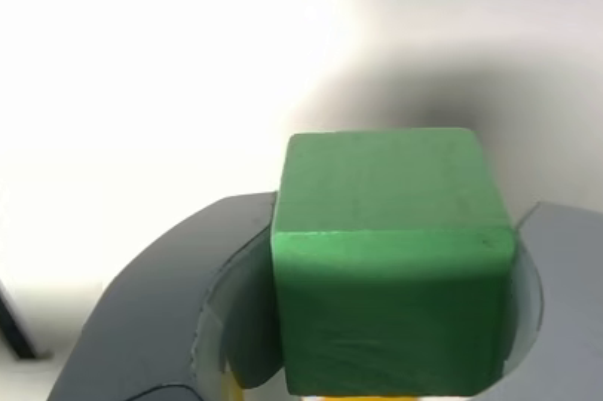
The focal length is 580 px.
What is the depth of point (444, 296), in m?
0.094
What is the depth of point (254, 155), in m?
0.267
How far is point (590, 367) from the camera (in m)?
0.067
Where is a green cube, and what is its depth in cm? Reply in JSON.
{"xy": [392, 241], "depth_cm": 9.2}
